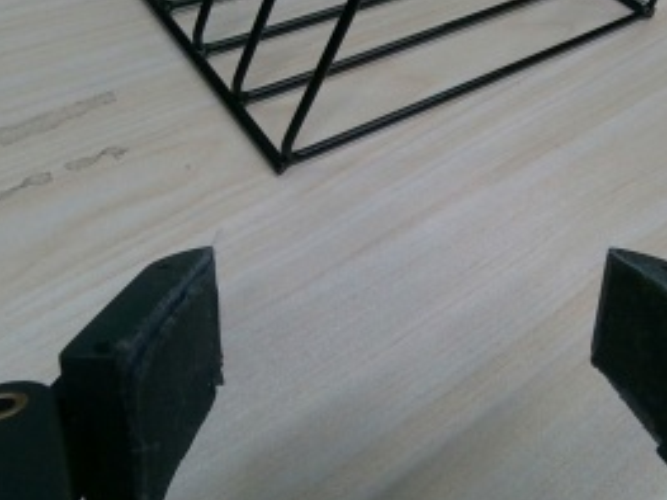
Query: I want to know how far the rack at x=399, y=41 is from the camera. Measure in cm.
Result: 21.9cm.
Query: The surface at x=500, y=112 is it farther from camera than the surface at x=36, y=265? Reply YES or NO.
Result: YES.
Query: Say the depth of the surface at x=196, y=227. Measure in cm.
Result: 16.6cm.
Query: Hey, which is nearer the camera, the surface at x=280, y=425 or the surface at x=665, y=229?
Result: The surface at x=280, y=425.
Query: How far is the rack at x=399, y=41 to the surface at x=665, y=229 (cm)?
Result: 12.1cm.
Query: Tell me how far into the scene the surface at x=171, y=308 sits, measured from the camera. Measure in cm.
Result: 7.9cm.
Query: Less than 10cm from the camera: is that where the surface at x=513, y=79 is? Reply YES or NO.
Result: NO.
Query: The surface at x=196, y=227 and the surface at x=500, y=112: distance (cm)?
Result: 11.7cm.
